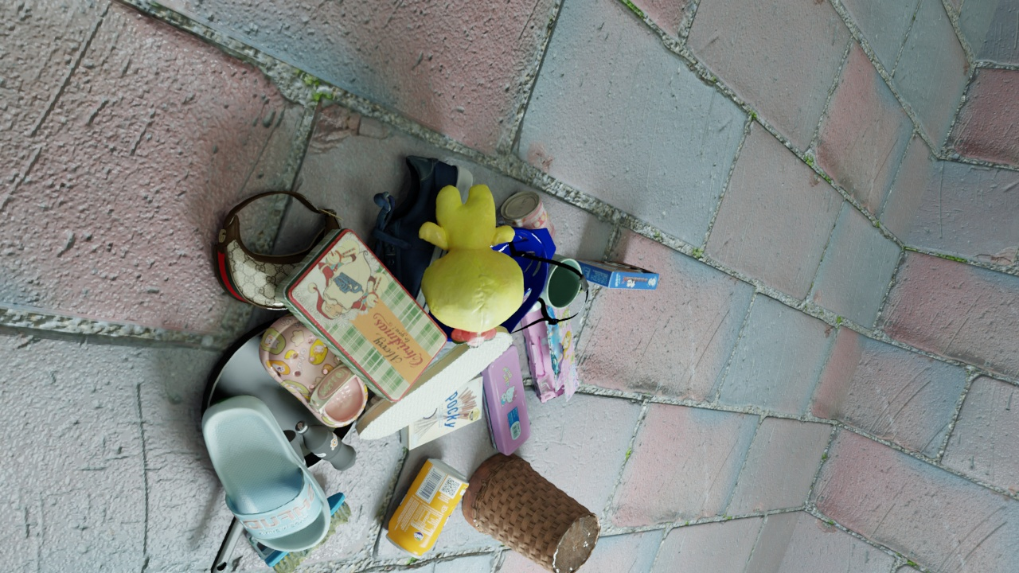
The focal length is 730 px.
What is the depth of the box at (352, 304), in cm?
88.5
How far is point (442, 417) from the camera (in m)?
1.15
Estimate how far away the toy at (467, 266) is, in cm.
93.4
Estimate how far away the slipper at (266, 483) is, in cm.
88.4
